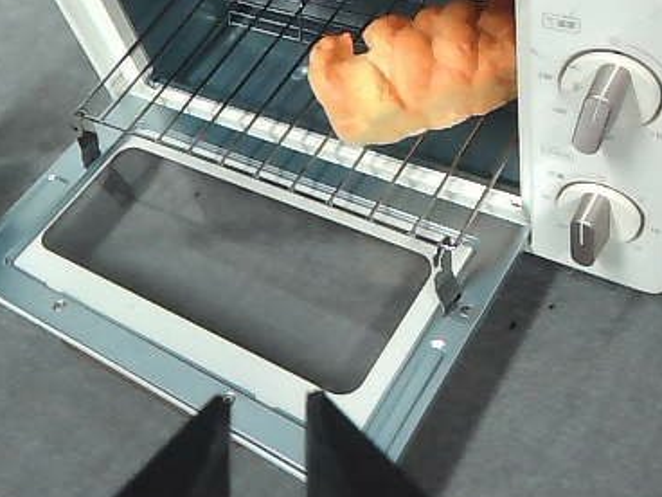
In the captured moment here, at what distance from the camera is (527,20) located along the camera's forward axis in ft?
0.98

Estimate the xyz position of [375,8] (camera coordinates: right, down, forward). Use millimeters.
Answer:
(28, -155, 521)

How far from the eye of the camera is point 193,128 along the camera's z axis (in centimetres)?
51.6

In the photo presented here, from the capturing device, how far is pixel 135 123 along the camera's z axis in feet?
1.74

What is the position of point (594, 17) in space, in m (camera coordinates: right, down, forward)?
(0.089, -0.079, 0.283)

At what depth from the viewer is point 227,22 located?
1.787 ft

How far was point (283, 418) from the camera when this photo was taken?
15.53 inches

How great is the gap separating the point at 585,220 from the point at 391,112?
0.344 ft

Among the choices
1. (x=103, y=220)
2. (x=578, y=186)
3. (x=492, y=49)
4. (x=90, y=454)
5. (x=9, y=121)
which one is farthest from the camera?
(x=9, y=121)

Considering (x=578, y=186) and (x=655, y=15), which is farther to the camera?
(x=578, y=186)

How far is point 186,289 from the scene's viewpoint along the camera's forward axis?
48.6 cm

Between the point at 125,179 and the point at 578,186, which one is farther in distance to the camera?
the point at 125,179

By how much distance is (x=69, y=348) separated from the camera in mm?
476

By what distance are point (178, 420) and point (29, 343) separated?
0.384 feet

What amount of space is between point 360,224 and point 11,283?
0.21 meters

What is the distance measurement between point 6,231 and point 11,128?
5.55 inches

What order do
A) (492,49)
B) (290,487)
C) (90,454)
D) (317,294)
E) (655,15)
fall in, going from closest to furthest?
(655,15) → (492,49) → (290,487) → (90,454) → (317,294)

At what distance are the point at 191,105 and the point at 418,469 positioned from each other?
0.27 m

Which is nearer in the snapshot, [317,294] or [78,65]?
[317,294]

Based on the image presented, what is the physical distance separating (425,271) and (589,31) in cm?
19.6

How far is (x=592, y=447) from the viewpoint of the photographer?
387 millimetres

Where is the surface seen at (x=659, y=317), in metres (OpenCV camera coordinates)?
(0.161, 0.034, 0.417)

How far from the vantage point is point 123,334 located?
437 mm
